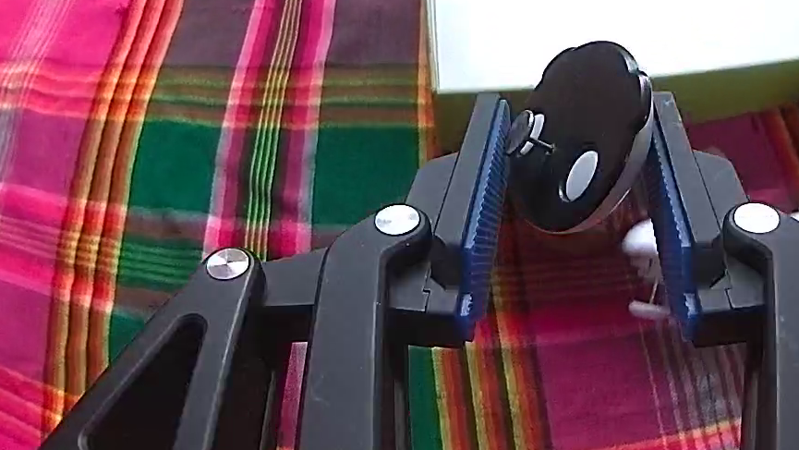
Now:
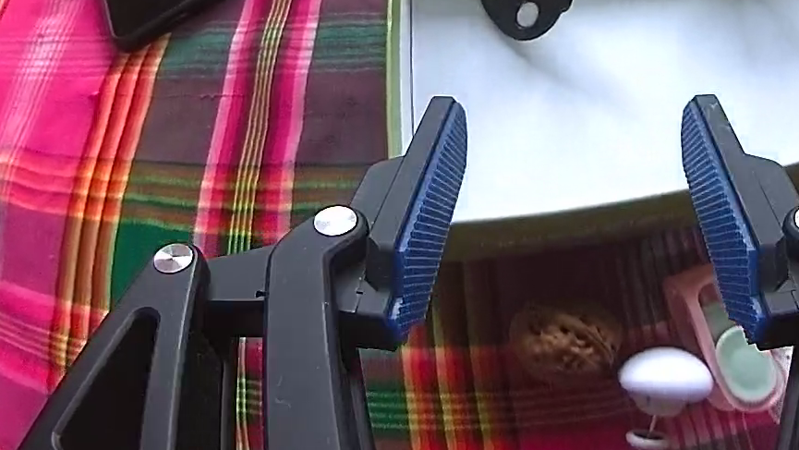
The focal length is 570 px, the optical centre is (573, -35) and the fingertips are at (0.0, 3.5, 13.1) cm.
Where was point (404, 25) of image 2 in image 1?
out of view
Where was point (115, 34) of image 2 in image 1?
out of view
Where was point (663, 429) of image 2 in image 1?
[663, 298]
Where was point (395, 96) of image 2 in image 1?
[425, 15]
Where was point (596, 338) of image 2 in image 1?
[601, 210]
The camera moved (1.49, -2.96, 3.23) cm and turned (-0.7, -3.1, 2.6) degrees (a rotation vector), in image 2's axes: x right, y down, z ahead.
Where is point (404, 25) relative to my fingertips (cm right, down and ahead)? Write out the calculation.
Same point in image 1: out of view, so can't triangulate
Estimated depth ≈ 19.6 cm
Right of the camera ≈ -6.0 cm
Down from the camera ≈ 2.1 cm
From the fingertips = (right, down, depth) - fingertips = (-6.0, 2.1, 19.6) - (0.0, 3.5, 13.1) = (-6.0, -1.4, 6.5) cm
Between the fingers? no
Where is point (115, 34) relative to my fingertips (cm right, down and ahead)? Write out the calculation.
Same point in image 1: out of view, so can't triangulate
Estimated depth ≈ 19.0 cm
Right of the camera ≈ -20.1 cm
Down from the camera ≈ 3.0 cm
From the fingertips = (right, down, depth) - fingertips = (-20.1, 3.0, 19.0) - (0.0, 3.5, 13.1) = (-20.1, -0.5, 5.9) cm
Between the fingers? no
